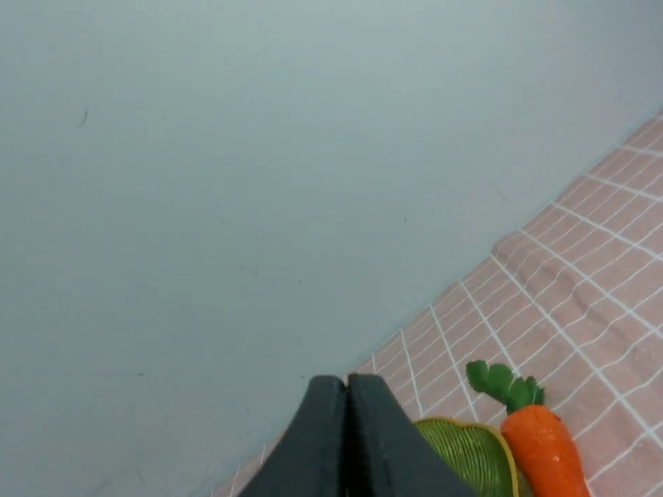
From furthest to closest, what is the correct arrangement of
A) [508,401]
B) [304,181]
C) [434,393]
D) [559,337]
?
1. [304,181]
2. [434,393]
3. [559,337]
4. [508,401]

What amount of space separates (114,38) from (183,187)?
0.527 ft

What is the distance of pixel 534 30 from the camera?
2.225 ft

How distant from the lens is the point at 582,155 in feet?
2.41

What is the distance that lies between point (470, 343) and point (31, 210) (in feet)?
1.56

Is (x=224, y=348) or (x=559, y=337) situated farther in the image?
(x=224, y=348)

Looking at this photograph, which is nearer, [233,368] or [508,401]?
[508,401]

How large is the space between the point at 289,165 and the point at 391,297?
0.21 meters

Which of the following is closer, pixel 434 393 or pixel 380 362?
pixel 434 393

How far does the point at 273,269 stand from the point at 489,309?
0.25 metres

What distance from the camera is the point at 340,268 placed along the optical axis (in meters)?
0.74

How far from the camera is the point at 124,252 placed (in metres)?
0.69

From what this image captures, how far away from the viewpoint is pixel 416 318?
0.78 m

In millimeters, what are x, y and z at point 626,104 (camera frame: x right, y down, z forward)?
(336, -164, 722)

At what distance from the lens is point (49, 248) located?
676 millimetres

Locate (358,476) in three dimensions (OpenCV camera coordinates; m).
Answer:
(0.004, 0.036, 0.098)

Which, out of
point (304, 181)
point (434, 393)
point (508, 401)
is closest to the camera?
point (508, 401)

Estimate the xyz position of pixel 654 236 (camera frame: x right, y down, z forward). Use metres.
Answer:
(0.271, -0.010, 0.532)

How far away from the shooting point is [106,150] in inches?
25.69

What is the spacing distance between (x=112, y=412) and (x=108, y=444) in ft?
0.15

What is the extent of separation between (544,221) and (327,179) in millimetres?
255

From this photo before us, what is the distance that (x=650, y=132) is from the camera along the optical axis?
2.313ft

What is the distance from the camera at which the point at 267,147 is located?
677 mm
